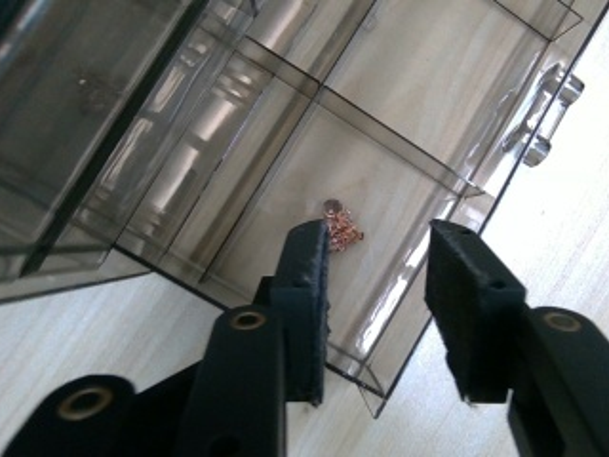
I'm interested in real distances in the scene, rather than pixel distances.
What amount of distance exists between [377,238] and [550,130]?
8.1 centimetres

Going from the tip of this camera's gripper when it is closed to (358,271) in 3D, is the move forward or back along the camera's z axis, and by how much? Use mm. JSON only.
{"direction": "forward", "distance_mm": 38}

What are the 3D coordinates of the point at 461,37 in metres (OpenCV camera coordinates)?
(0.060, -0.073, 0.152)

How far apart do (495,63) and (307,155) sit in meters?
0.081

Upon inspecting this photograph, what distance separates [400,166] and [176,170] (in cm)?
8.0

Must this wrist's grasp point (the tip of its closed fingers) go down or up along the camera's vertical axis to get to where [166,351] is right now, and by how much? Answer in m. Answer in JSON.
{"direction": "down", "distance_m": 0.035}

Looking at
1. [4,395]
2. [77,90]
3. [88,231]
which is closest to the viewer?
[77,90]

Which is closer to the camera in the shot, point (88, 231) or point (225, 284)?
point (88, 231)

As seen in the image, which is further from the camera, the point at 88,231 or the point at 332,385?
the point at 332,385

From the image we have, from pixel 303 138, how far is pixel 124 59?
8.3 centimetres

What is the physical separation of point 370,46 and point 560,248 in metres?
0.106

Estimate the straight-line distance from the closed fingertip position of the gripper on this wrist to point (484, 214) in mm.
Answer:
63

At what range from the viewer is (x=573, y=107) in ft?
0.500

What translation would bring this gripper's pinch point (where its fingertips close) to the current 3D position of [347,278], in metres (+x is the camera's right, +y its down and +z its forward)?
(-0.004, 0.011, 0.038)

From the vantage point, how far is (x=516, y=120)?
5.96 inches

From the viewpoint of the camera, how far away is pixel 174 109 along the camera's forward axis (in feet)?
0.461

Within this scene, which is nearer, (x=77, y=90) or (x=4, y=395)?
(x=77, y=90)

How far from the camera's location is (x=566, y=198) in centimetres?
15.2

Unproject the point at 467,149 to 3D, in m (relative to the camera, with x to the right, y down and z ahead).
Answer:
(0.062, -0.030, 0.151)

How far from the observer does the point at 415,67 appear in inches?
5.96

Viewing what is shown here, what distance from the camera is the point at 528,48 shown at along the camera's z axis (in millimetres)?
152

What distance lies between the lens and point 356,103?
151mm

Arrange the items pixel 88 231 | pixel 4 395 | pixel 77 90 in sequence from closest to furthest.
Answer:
pixel 77 90 < pixel 88 231 < pixel 4 395

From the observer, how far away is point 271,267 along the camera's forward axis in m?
0.150

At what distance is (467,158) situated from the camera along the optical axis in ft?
0.496

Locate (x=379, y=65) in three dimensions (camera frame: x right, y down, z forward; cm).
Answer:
(2.8, -6.0, 15.1)

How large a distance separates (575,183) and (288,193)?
11.2 cm
